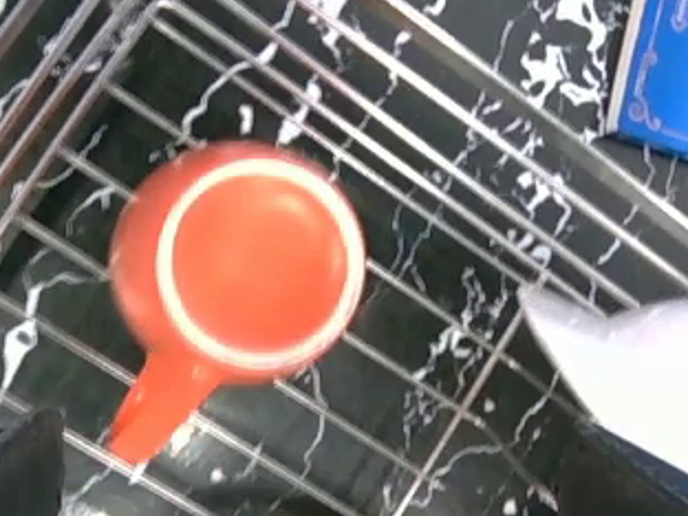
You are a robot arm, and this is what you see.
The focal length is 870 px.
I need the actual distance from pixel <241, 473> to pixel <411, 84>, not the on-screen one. 183 mm
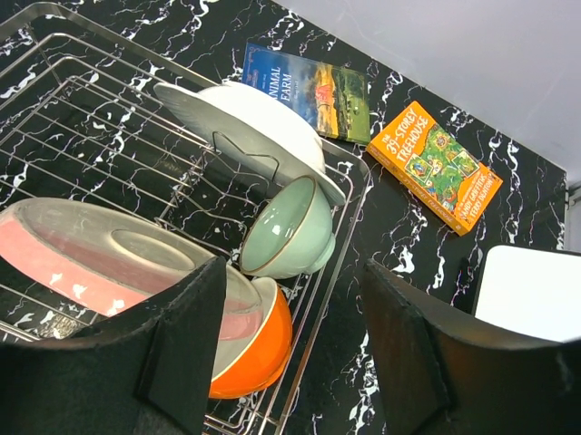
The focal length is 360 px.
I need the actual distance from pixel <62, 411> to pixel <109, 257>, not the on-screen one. 204 mm
